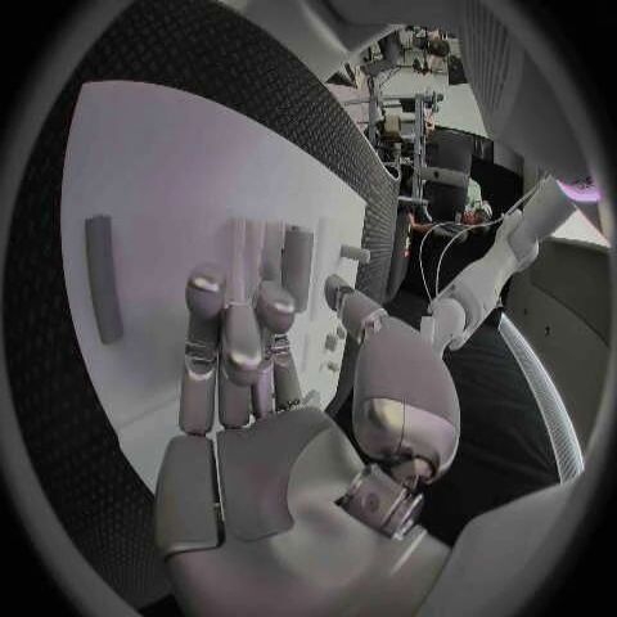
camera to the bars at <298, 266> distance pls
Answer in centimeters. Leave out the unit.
14.2
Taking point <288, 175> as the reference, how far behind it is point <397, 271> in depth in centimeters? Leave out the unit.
123.7
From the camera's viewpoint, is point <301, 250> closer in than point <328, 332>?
yep
